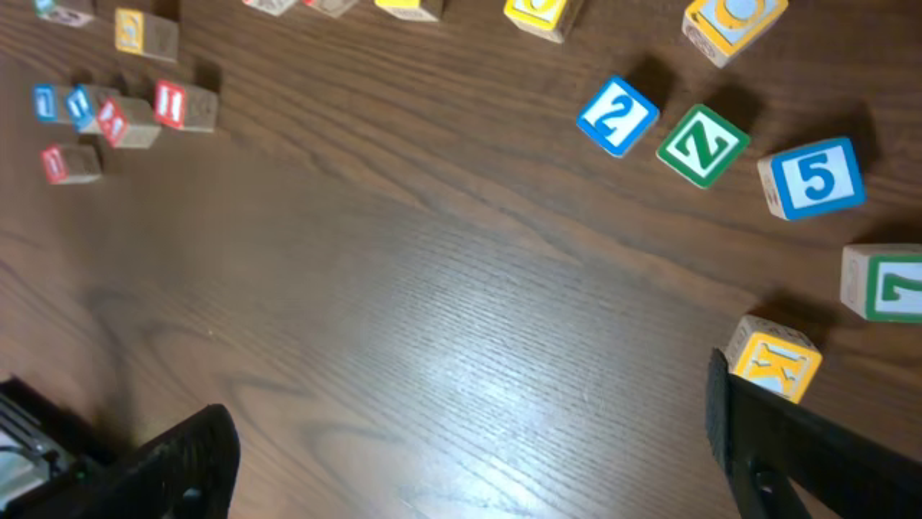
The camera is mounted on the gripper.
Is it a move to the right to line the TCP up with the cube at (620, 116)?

Yes.

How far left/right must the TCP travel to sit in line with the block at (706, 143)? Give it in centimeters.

Right: 11.7 cm.

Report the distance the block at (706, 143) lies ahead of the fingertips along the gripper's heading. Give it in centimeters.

Approx. 15.1 cm.

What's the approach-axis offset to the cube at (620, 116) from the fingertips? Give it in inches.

Approx. 6.7 in.

